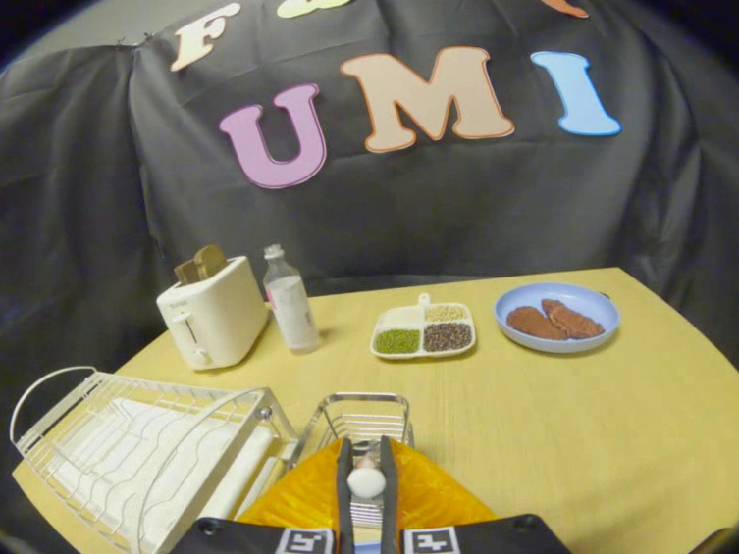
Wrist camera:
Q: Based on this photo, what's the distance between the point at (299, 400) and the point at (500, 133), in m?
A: 0.699 m.
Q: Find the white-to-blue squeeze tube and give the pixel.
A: No white-to-blue squeeze tube in this image.
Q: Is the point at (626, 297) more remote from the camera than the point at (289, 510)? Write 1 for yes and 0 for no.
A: 1
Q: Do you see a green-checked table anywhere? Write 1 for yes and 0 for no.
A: 0
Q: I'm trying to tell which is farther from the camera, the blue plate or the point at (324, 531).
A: The blue plate.
